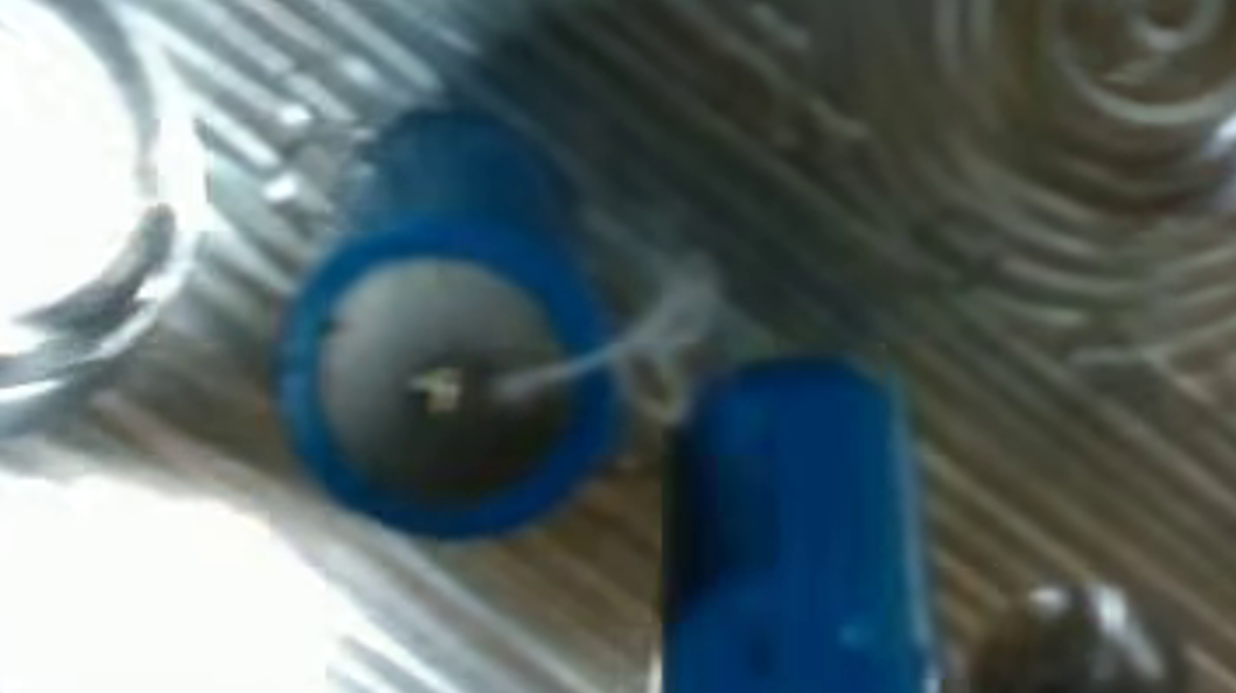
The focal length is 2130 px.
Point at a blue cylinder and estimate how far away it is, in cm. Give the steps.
Position in the image: (456, 288)
Opposite edges: (276, 372), (590, 285)
Size in pixels = sqrt((590 - 276)^2 + (372 - 285)^2) = 326 px
True size: about 1.8 cm
Distance = focal length * true size / size in pixels = 2130 * 1.8 / 326 = 11.8 cm
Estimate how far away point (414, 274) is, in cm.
11.4
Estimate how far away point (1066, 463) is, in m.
0.17
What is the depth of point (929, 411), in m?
0.17
